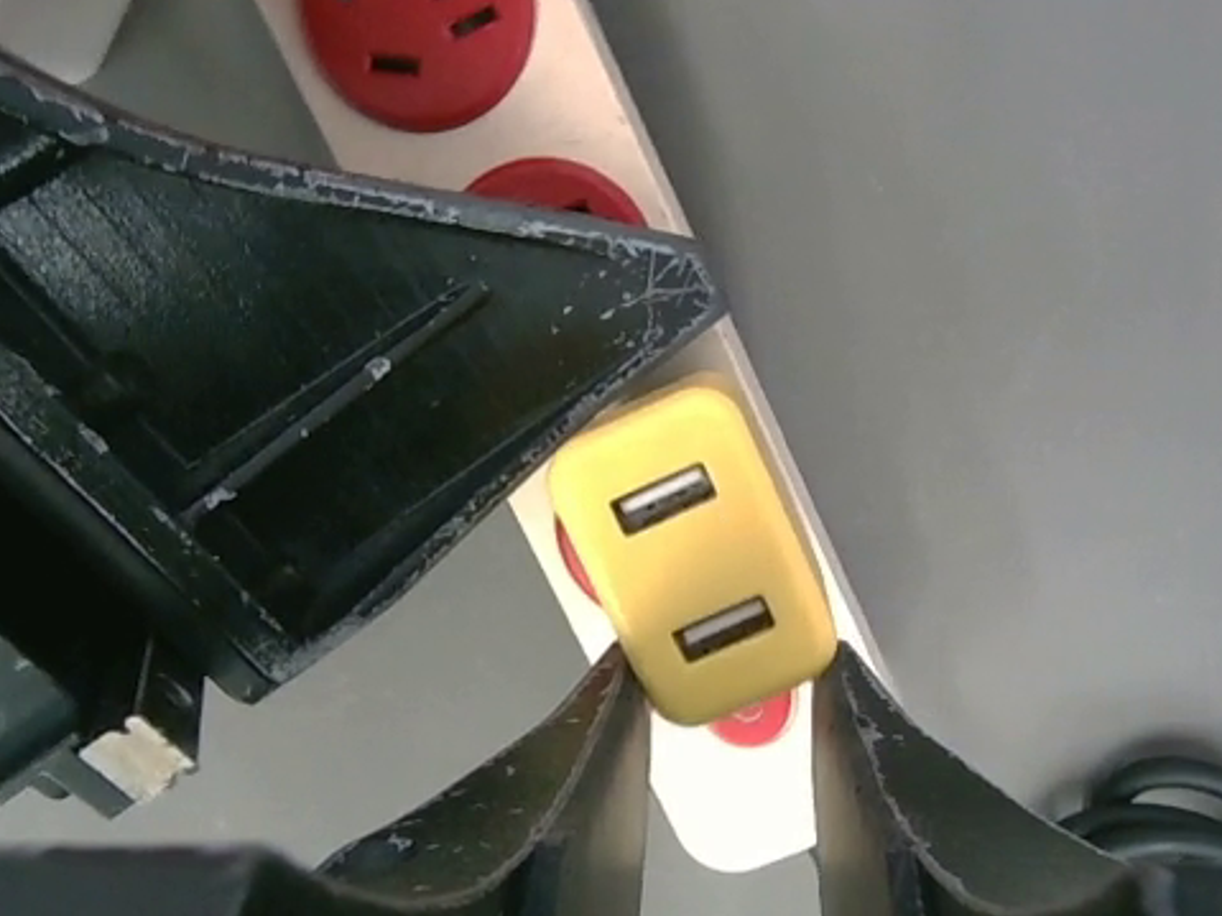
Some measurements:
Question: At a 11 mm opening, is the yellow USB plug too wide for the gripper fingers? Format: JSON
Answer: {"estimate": true}

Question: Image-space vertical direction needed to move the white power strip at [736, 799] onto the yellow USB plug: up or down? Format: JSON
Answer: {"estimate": "up"}

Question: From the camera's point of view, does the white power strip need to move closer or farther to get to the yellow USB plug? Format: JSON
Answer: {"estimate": "closer"}

